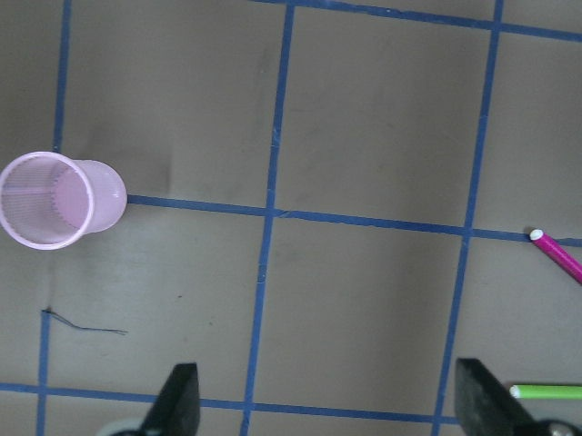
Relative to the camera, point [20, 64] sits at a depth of 46.3 cm.
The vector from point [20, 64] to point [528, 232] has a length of 61.3 cm.
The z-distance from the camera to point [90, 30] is 46.2 cm.
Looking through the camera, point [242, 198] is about 48.8 cm away.
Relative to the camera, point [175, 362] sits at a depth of 50.6 cm.
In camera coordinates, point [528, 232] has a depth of 50.6 cm.
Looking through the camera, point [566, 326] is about 52.1 cm away.
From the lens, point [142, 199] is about 48.3 cm away.
